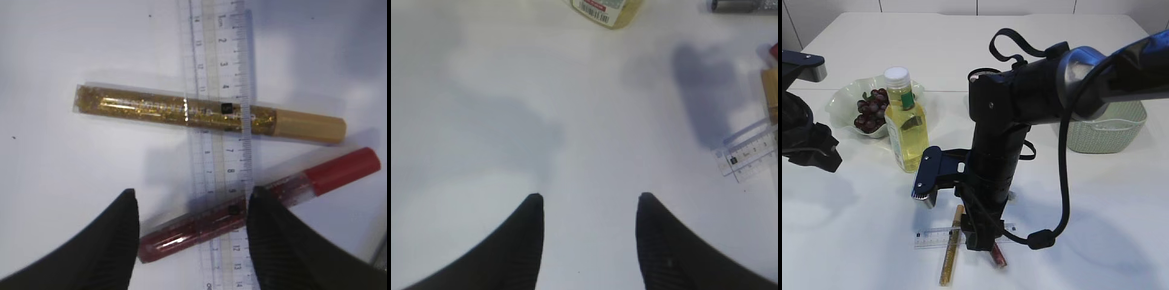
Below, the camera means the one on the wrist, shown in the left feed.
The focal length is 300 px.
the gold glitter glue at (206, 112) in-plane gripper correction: right: 0.007 meters; up: 0.023 meters
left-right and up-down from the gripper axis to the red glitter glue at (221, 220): right: 0.015 meters; down: 0.028 meters
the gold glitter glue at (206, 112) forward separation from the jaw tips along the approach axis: 0.034 meters
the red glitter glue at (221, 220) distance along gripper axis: 0.018 meters
